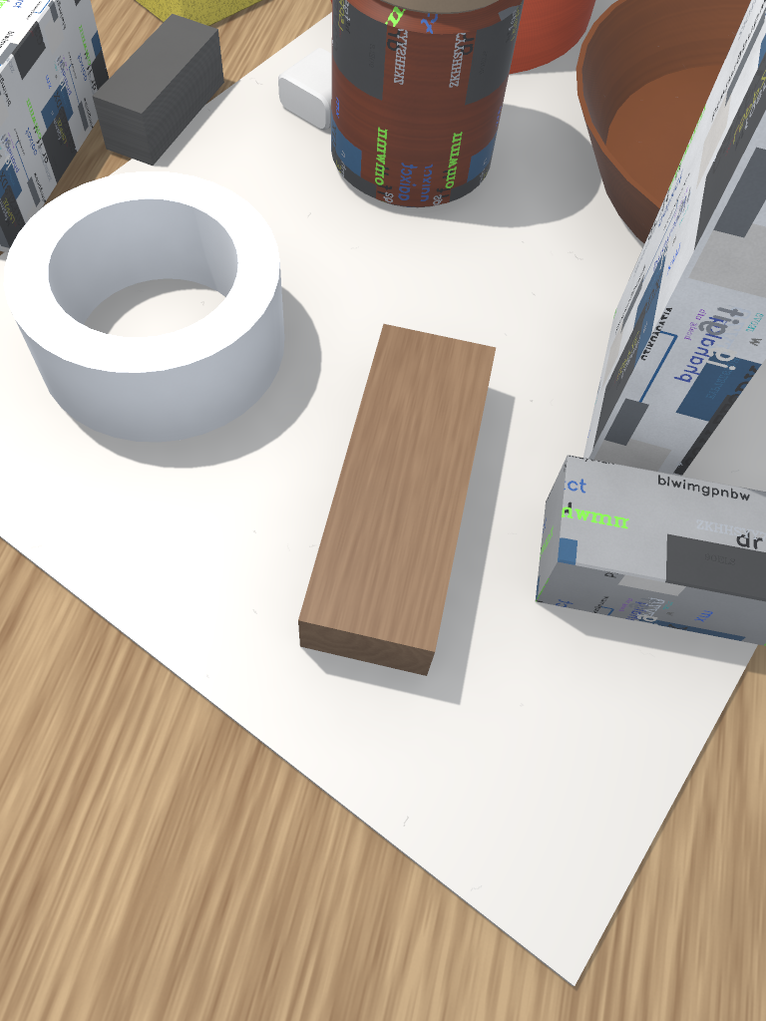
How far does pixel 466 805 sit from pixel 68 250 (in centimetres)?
27.5

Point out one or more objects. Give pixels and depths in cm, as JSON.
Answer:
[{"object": "block", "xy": [160, 89], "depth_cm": 42.9}]

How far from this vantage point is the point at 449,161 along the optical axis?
415 mm

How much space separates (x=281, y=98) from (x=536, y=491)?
26.8 cm

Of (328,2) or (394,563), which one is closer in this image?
(394,563)

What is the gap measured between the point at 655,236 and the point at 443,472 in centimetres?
13.0

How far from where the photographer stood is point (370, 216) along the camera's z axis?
43.9 cm

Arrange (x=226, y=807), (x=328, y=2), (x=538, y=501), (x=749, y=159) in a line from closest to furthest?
(x=749, y=159) < (x=226, y=807) < (x=538, y=501) < (x=328, y=2)

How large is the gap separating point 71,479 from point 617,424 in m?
0.222

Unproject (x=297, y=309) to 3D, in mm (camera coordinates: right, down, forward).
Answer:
(-40, -95, 407)

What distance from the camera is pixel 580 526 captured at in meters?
0.315

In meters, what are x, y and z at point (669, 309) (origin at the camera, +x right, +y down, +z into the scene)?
(0.092, -0.065, 0.277)

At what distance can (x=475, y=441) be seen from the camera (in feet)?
1.128

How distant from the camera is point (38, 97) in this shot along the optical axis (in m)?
0.401

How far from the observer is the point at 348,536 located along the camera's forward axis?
0.320 meters

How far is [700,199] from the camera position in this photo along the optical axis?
0.269m

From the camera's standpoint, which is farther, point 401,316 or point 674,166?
point 674,166

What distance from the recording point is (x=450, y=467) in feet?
1.107
